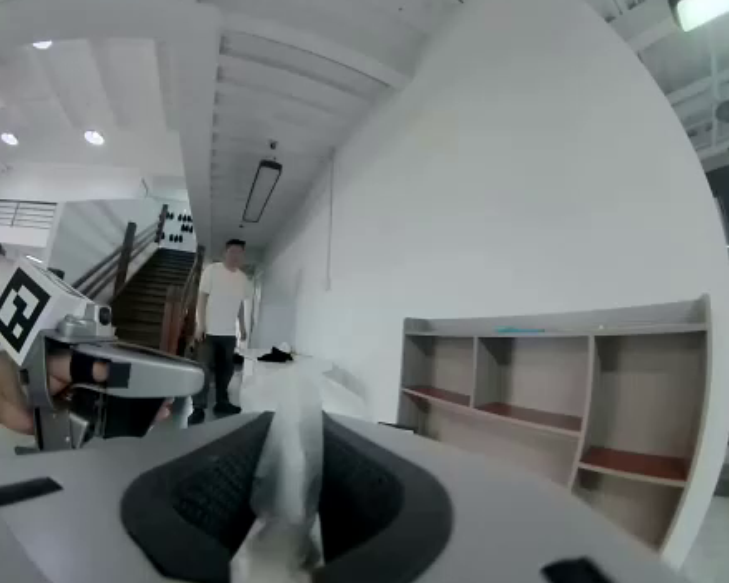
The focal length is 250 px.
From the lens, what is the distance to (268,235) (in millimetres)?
4195

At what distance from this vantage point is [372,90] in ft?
5.281

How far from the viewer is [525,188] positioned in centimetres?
78.0

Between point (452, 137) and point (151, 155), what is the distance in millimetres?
3390

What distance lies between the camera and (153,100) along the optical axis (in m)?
1.482

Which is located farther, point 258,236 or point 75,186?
point 258,236

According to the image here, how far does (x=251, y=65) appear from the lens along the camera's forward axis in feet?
4.079

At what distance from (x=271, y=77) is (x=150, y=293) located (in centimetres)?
432.6

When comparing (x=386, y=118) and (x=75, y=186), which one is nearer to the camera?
(x=386, y=118)

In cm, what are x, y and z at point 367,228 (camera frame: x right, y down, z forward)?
(2.8, -40.7, 161.6)

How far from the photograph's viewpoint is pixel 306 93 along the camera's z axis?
158.0 cm

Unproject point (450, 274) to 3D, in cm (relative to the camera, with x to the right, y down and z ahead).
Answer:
(34.8, -6.6, 102.4)

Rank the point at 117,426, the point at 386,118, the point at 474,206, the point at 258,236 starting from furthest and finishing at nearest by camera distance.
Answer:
1. the point at 258,236
2. the point at 386,118
3. the point at 474,206
4. the point at 117,426

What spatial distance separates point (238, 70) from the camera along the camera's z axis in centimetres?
124.9

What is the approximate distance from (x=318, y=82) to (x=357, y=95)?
0.322 metres

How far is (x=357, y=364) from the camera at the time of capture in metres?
1.489

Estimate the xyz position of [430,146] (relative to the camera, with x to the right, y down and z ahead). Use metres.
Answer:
(0.356, -0.711, 1.176)

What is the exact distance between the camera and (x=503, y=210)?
2.782 feet

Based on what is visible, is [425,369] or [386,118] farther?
[386,118]

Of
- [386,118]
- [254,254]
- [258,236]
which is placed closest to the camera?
[386,118]

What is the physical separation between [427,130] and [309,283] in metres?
1.645

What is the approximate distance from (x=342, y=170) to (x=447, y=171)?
48.08 inches

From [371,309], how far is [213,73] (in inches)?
72.36
